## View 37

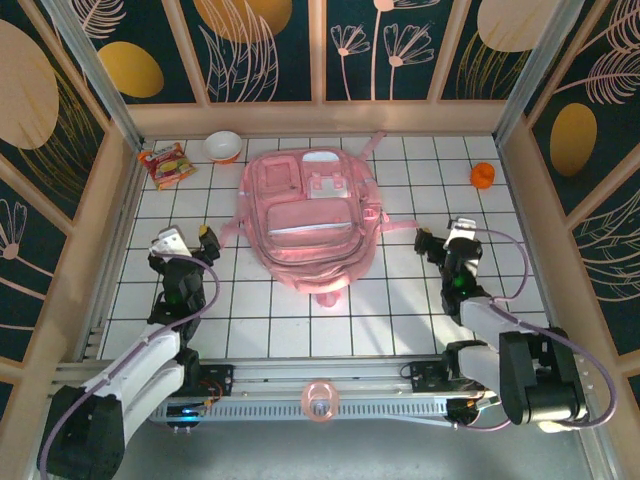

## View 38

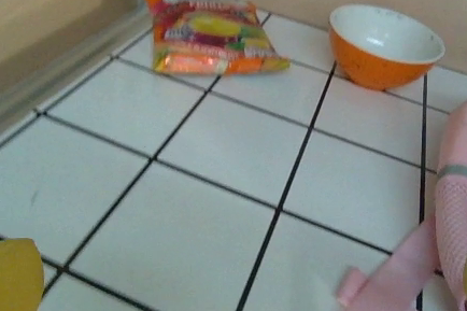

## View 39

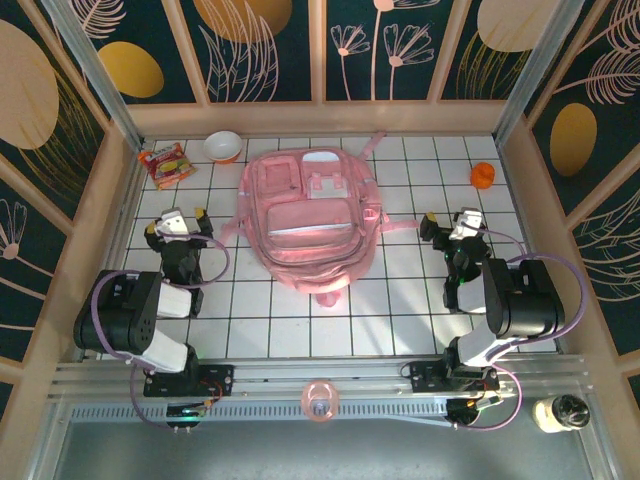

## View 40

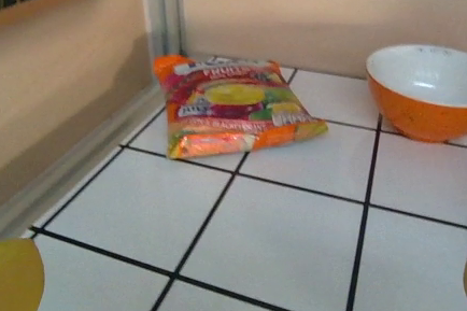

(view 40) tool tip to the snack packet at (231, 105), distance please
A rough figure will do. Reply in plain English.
The gap between the jaw tips and the snack packet at (231, 105) is about 0.27 meters.

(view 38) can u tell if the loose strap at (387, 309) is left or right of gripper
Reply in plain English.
In the photo, the loose strap at (387, 309) is found to the right of the gripper.

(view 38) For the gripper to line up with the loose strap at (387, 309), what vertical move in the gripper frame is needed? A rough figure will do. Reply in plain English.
In the end effector frame, the vertical misalignment between the approach axis and the loose strap at (387, 309) is 0.15 meters down.

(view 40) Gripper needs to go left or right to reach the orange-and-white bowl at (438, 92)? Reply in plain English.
To bring the tool in line with the orange-and-white bowl at (438, 92), nudge it right.

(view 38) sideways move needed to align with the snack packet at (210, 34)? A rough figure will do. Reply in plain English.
Measured left/right from the fingertips, the snack packet at (210, 34) sits 0.04 meters left.

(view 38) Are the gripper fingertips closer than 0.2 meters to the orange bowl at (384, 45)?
No

